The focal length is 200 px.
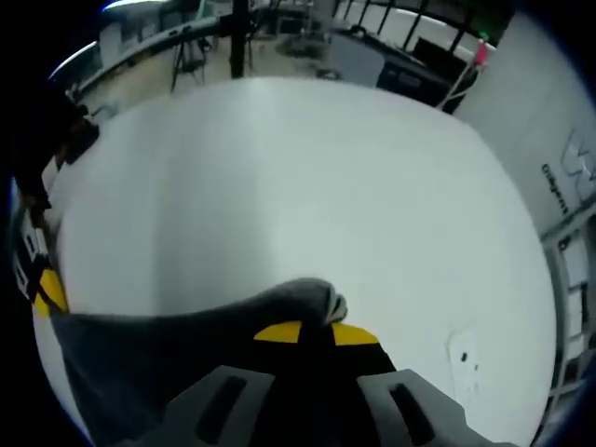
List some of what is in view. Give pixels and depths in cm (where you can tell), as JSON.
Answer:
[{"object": "towel", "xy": [186, 354], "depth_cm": 8.4}, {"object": "small pale tag", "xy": [461, 358]}, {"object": "table", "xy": [326, 186], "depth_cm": 17.7}]

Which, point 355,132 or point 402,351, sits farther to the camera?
point 355,132

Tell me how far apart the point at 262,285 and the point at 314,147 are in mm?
150

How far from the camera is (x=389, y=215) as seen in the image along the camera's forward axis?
0.18 metres

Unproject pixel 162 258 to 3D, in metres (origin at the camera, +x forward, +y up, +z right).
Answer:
(0.119, -0.020, -0.112)

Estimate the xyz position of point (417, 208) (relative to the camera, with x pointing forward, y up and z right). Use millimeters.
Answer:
(191, 26, 117)

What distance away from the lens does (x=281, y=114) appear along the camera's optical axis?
0.22 metres

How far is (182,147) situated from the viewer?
0.558 ft

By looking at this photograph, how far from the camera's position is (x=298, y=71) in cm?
210.8

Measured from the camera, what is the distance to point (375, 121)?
0.853 ft

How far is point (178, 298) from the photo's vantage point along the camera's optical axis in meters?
0.11

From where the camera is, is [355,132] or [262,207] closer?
[262,207]

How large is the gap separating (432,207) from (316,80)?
314 mm

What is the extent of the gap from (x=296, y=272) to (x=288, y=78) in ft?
1.15

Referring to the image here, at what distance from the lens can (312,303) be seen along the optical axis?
116mm

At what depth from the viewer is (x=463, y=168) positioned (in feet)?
0.90

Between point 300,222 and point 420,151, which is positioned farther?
point 420,151

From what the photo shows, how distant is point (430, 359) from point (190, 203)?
0.25 meters
